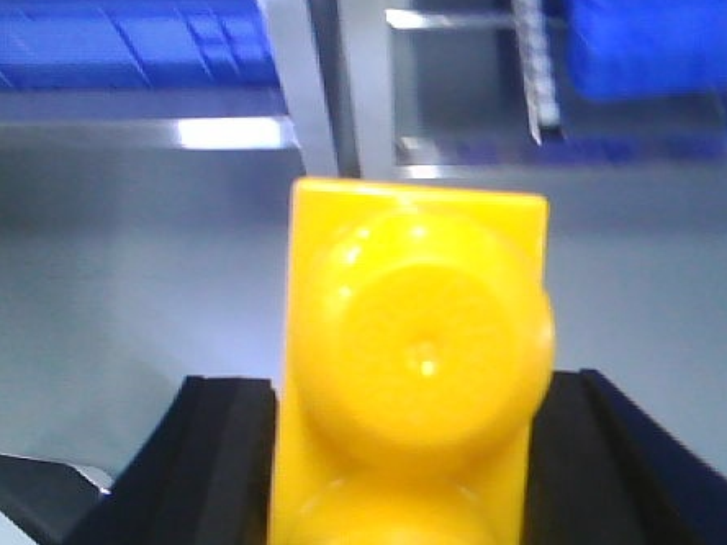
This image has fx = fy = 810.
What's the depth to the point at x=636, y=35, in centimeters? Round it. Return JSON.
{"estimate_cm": 87}
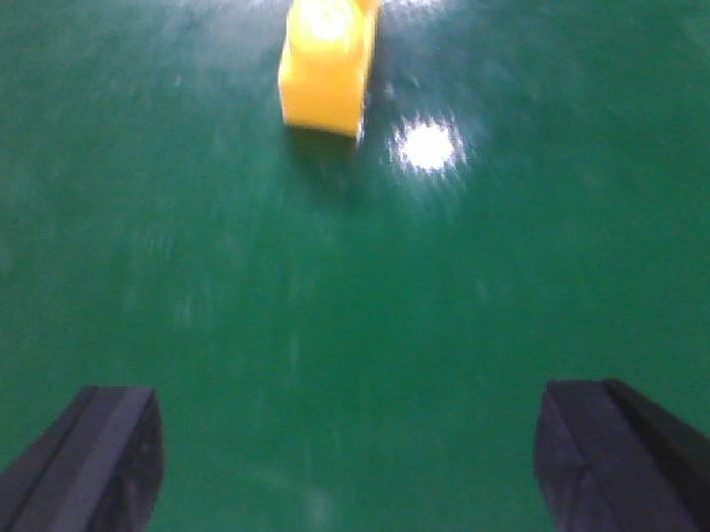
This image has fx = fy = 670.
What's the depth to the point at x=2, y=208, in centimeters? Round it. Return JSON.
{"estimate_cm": 26}
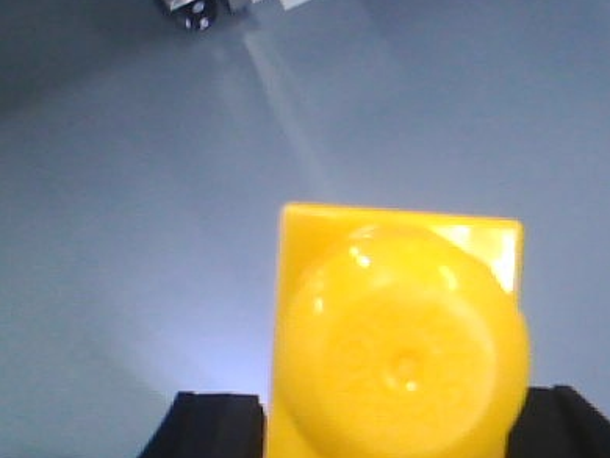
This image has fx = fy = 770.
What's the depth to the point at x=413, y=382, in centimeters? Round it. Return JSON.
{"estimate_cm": 8}
